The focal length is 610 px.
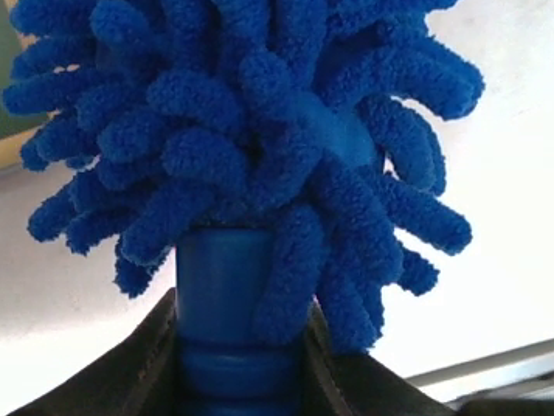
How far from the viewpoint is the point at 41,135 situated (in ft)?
0.362

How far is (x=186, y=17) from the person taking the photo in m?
0.097

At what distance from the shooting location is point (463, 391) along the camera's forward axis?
284 millimetres

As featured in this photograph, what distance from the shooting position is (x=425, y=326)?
0.277 metres

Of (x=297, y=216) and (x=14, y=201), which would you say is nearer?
(x=297, y=216)

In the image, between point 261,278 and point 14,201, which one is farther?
point 14,201

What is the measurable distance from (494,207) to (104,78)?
0.714 ft

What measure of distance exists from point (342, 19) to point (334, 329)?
5.2cm

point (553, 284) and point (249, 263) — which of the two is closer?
point (249, 263)

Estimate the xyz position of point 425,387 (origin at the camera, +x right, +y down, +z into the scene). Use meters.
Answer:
(0.068, 0.082, 0.280)

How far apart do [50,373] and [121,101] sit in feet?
0.549

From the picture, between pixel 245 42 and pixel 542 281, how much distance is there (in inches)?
9.55

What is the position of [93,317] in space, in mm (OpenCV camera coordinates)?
(-72, 43, 236)

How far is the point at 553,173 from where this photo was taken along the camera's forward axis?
28.8cm

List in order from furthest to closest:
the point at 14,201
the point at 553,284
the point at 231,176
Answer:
the point at 553,284 > the point at 14,201 > the point at 231,176

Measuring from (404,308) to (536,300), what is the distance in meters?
0.069

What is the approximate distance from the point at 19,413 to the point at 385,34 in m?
0.082

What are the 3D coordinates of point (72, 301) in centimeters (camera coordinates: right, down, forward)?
(-8.0, 3.7, 23.3)

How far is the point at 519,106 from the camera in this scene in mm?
280

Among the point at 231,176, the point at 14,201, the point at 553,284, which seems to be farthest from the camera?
the point at 553,284

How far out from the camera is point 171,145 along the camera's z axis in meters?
0.095

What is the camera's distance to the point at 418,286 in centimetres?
11.3

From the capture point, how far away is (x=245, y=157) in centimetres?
9.9
